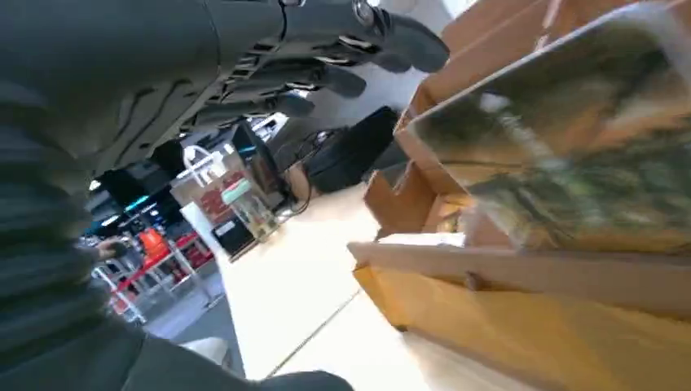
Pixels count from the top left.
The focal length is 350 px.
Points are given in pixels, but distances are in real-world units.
- direct distance pixel column 506, row 361–pixel column 662, row 338: 2.8 in
- farther from camera (pixel column 516, row 314 vs pixel column 600, row 147): Pixel column 516, row 314
- pixel column 504, row 322 distance from pixel column 516, row 314: 0.4 in
- pixel column 596, row 34 camera depth: 1.9 in
- shallower of pixel column 662, row 338 and pixel column 504, row 322: Pixel column 662, row 338
- d(pixel column 596, row 34, pixel column 517, row 337): 4.1 in
- pixel column 517, row 337 camera distance: 4.8 in
